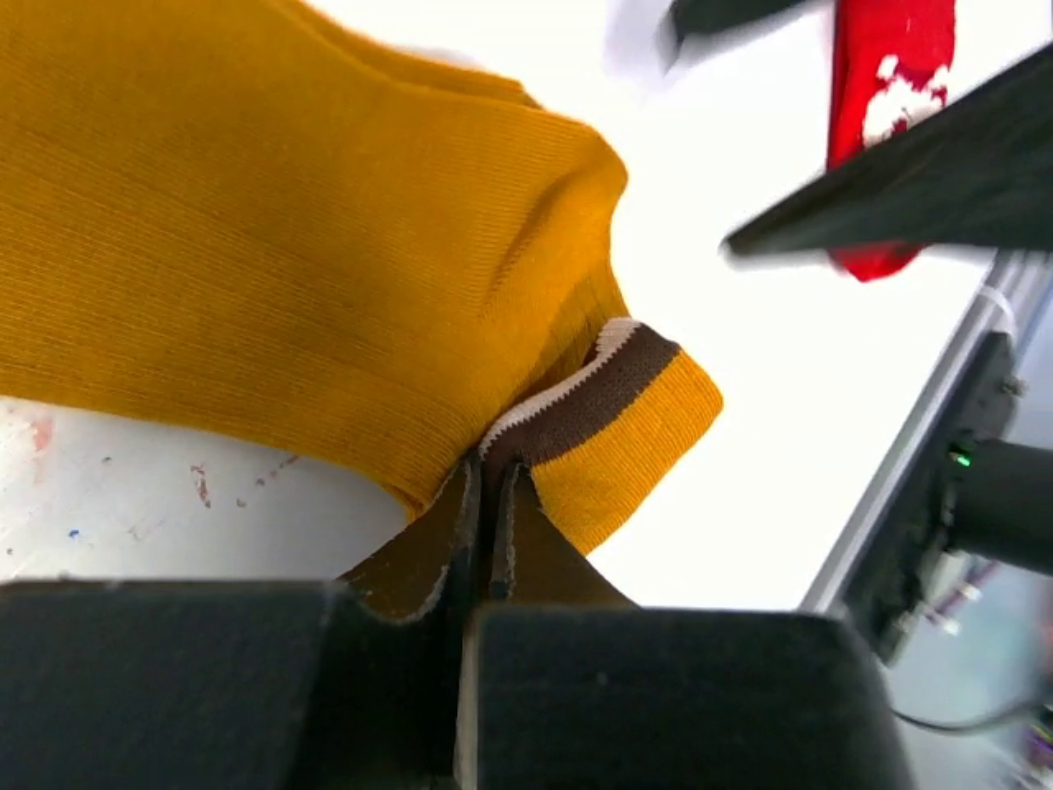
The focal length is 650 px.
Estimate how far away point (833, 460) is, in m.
0.282
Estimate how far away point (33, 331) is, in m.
0.102
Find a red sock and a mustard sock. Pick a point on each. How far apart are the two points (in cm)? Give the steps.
Red sock: pixel (894, 45), depth ≈ 23.7 cm
Mustard sock: pixel (298, 237), depth ≈ 12.1 cm
Difference in the image plane ≈ 20.7 cm
Depth difference = 23.7 - 12.1 = 11.6 cm
Distance = sqrt(difference in the image plane^2 + depth difference^2) = sqrt(20.7^2 + 11.6^2) = 23.7 cm
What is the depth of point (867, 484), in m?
0.309
